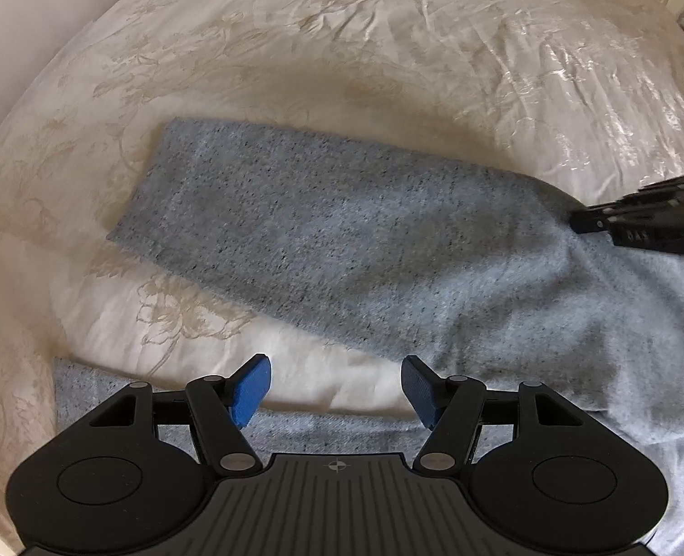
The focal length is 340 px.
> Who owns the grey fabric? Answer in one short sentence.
I can't tell from the photo who owns it.
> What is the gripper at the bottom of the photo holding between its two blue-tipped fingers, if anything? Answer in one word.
Nothing
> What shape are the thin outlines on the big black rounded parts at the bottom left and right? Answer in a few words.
Oval, almost round
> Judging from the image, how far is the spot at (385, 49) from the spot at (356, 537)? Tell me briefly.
0.352 metres
